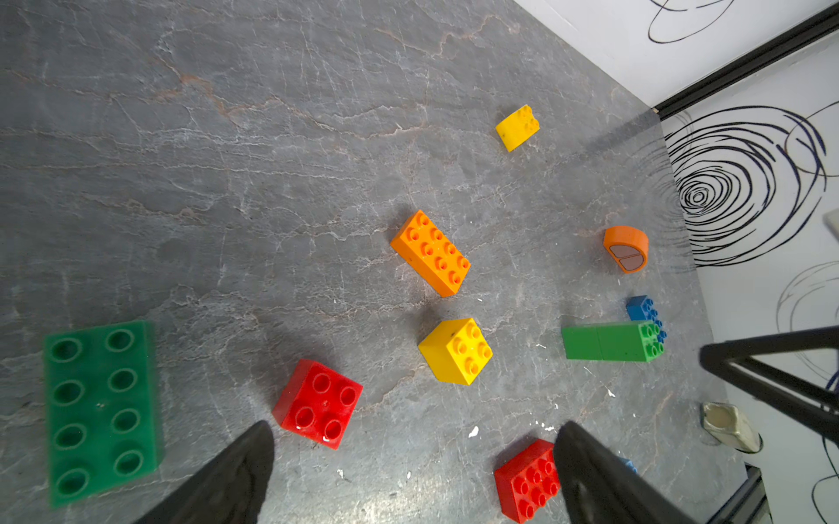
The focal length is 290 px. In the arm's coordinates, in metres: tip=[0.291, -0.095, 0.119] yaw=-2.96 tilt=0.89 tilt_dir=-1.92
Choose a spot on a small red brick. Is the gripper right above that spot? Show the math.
Small red brick: pixel (317, 403)
Going straight down, the gripper lands at: (345, 401)
Error right in the image ≈ -0.014 m
Error up in the image ≈ 0.001 m
Image right, in the arm's axes = (cos(yaw), sin(yaw)) = (cos(-2.96), sin(-2.96)) = (-0.984, -0.181)
Image up, in the arm's axes = (-sin(yaw), cos(yaw)) = (0.181, -0.984)
Move = error right × image right + error up × image up = -0.014 × (-0.984, -0.181) + 0.001 × (0.181, -0.984) = (0.014, 0.002) m
Target = tip + move = (0.291, -0.095) + (0.014, 0.002) = (0.305, -0.093) m
Distance to move = √(0.014² + 0.002²) = 0.014 m
Lined up (within 0.02 m)? 0.014 < 0.02, so yes
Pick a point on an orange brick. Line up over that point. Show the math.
Orange brick: pixel (431, 251)
Going straight down, the gripper lands at: (345, 401)
Error right in the image ≈ 0.069 m
Error up in the image ≈ 0.094 m
Image right, in the arm's axes = (cos(yaw), sin(yaw)) = (cos(-2.96), sin(-2.96)) = (-0.984, -0.181)
Image up, in the arm's axes = (-sin(yaw), cos(yaw)) = (0.181, -0.984)
Move = error right × image right + error up × image up = 0.069 × (-0.984, -0.181) + 0.094 × (0.181, -0.984) = (-0.051, -0.105) m
Target = tip + move = (0.291, -0.095) + (-0.051, -0.105) = (0.240, -0.200) m
Distance to move = √((-0.051)² + (-0.105)²) = 0.117 m
Lined up before the move (within 0.02 m)? 0.117 ≥ 0.02, so no
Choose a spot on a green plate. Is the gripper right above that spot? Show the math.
Green plate: pixel (102, 408)
Going straight down, the gripper lands at: (345, 401)
Error right in the image ≈ -0.098 m
Error up in the image ≈ 0.003 m
Image right, in the arm's axes = (cos(yaw), sin(yaw)) = (cos(-2.96), sin(-2.96)) = (-0.984, -0.181)
Image up, in the arm's axes = (-sin(yaw), cos(yaw)) = (0.181, -0.984)
Move = error right × image right + error up × image up = -0.098 × (-0.984, -0.181) + 0.003 × (0.181, -0.984) = (0.097, 0.015) m
Target = tip + move = (0.291, -0.095) + (0.097, 0.015) = (0.388, -0.080) m
Distance to move = √(0.097² + 0.015²) = 0.098 m
Lined up (within 0.02 m)? 0.098 ≥ 0.02, so no
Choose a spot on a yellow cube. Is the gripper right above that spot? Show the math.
Yellow cube: pixel (455, 351)
Going straight down, the gripper lands at: (345, 401)
Error right in the image ≈ 0.076 m
Error up in the image ≈ 0.024 m
Image right, in the arm's axes = (cos(yaw), sin(yaw)) = (cos(-2.96), sin(-2.96)) = (-0.984, -0.181)
Image up, in the arm's axes = (-sin(yaw), cos(yaw)) = (0.181, -0.984)
Move = error right × image right + error up × image up = 0.076 × (-0.984, -0.181) + 0.024 × (0.181, -0.984) = (-0.070, -0.037) m
Target = tip + move = (0.291, -0.095) + (-0.070, -0.037) = (0.221, -0.132) m
Distance to move = √((-0.070)² + (-0.037)²) = 0.079 m
Lined up (within 0.02 m)? 0.079 ≥ 0.02, so no
